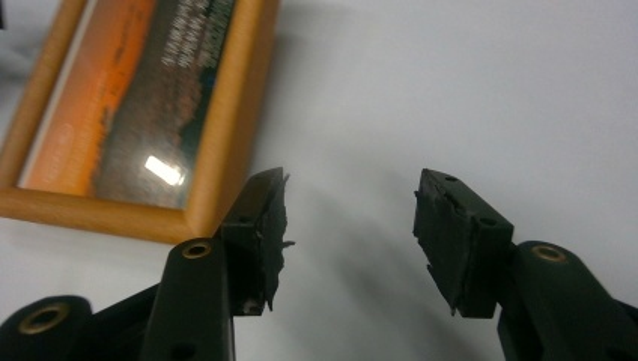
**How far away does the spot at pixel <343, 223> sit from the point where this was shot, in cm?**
14.2 cm

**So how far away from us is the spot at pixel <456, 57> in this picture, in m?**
0.180 m

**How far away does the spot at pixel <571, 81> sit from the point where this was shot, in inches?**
6.3 in

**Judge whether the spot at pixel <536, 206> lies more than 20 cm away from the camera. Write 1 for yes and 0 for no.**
0

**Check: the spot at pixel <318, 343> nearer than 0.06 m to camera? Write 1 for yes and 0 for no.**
0

